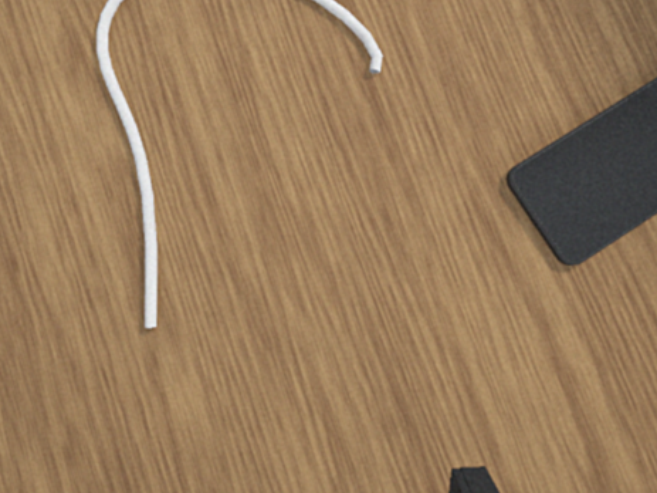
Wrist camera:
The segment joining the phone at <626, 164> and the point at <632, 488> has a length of 0.193 m.
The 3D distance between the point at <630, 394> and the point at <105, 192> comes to 0.341 m.
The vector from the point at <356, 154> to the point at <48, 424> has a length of 0.244 m.
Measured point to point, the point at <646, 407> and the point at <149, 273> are 0.308 m apart.
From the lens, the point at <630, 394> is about 0.368 m away.
